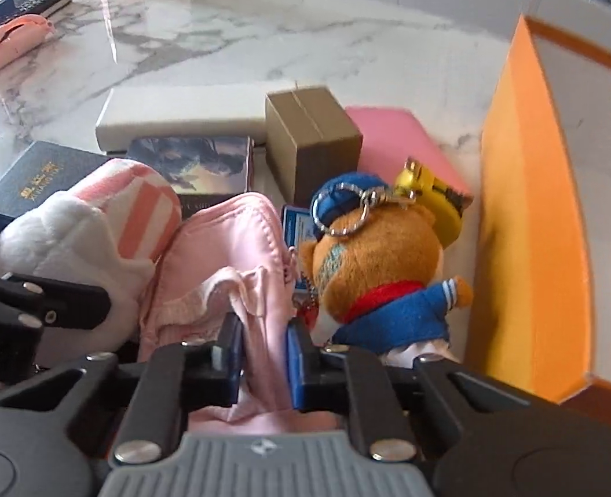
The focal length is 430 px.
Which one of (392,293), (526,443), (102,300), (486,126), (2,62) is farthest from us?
(2,62)

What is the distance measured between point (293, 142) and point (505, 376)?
163 millimetres

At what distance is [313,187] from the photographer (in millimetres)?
263

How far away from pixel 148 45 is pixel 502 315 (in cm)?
43.2

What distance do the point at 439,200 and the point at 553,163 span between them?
0.236ft

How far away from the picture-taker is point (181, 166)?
266 millimetres

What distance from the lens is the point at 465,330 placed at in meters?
0.232

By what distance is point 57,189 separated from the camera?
0.232m

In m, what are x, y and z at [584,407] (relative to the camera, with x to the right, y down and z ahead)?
(0.084, 0.048, 0.103)

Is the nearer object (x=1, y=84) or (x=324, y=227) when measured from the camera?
(x=324, y=227)

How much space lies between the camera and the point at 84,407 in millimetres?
63

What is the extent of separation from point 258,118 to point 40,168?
0.506 feet

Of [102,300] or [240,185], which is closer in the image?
[102,300]

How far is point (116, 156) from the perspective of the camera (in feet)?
0.975

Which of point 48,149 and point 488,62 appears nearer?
point 48,149

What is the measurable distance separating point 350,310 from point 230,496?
0.501 ft

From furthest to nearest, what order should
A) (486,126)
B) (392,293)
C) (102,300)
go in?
(486,126) > (392,293) > (102,300)

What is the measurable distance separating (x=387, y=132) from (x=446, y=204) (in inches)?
4.00

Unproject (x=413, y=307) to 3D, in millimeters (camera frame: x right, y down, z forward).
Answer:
(47, 26, 182)

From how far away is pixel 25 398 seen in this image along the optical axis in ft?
0.206

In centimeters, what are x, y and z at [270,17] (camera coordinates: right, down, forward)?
(-3.9, -27.9, 47.4)

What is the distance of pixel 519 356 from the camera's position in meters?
0.151

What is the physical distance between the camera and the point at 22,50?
400mm
